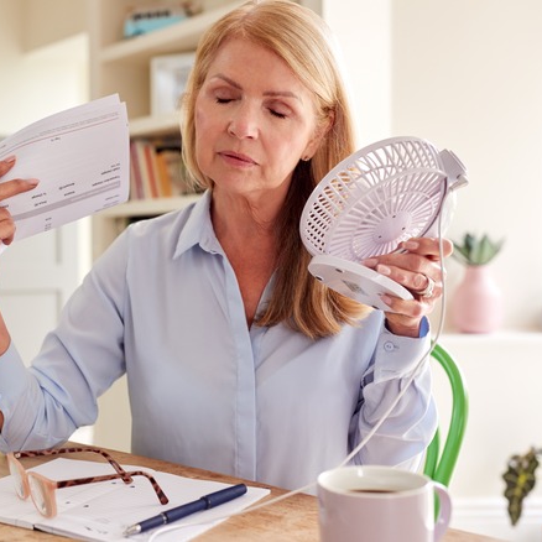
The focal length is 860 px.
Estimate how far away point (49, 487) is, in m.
1.021
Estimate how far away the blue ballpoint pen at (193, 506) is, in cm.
97.7
